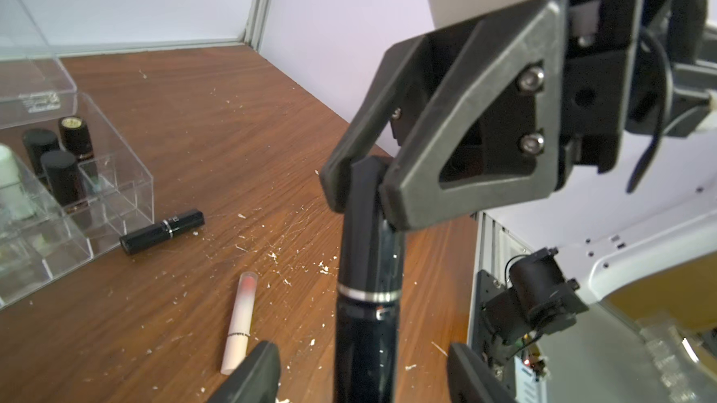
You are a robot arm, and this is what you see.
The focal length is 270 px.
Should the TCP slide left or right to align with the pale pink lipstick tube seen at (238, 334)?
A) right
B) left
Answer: B
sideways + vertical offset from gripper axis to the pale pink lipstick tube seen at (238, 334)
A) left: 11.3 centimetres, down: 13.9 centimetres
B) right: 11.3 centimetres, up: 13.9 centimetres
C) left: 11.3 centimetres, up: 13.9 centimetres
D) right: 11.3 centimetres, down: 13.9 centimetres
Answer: A
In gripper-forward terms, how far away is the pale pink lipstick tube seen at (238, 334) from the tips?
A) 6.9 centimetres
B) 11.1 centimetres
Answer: B
